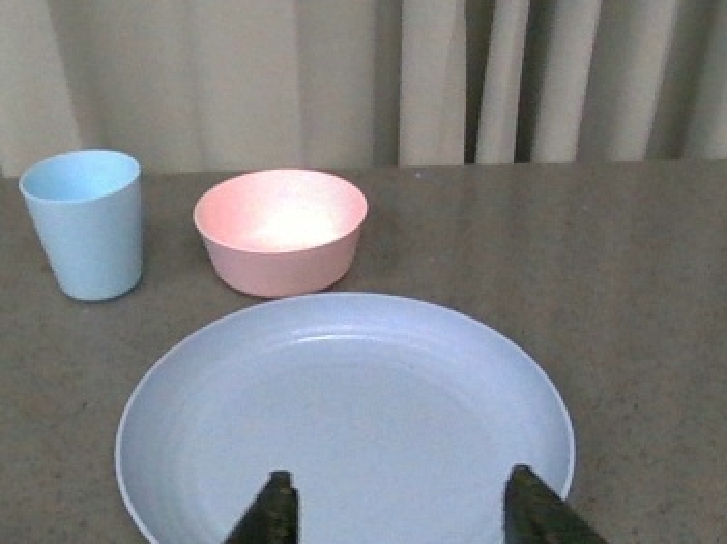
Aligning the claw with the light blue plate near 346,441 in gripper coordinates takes 0.001 m to the left and 0.209 m down.
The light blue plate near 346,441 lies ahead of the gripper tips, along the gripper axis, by 0.263 m.
